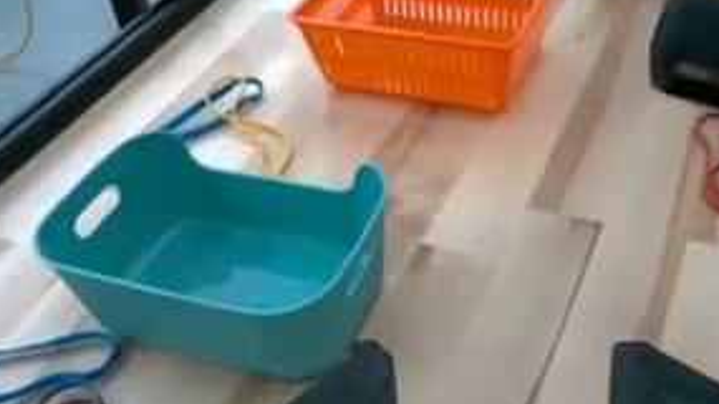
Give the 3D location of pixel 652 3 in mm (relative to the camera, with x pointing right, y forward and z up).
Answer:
(215, 586, 145)

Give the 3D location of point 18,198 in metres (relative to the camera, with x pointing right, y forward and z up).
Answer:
(-0.204, 0.514, 0.002)

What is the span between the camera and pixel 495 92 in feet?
1.63

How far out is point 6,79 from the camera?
2.36 meters

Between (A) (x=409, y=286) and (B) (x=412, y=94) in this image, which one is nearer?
(A) (x=409, y=286)

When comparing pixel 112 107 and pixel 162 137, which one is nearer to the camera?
pixel 162 137

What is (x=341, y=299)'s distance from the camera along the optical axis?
1.154 ft

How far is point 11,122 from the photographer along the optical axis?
1.798ft

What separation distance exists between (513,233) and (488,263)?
0.084 ft

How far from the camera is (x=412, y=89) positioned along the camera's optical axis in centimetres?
52.4

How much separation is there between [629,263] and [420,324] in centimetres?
11.0

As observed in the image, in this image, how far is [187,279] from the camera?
1.426 ft

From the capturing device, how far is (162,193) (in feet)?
1.49

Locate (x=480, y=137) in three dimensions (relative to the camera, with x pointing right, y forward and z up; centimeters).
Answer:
(7.5, 49.5, 3.9)

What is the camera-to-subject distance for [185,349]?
1.255 feet

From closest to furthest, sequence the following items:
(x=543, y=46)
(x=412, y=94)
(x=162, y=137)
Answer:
(x=162, y=137), (x=412, y=94), (x=543, y=46)

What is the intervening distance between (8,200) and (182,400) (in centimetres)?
20.8

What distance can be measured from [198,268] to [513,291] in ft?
0.54

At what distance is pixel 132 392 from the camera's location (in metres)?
0.39

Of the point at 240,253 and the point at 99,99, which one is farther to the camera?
the point at 99,99

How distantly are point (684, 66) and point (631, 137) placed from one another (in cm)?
22.8

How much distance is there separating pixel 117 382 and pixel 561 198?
246 mm

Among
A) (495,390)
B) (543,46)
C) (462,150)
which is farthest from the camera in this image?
(543,46)
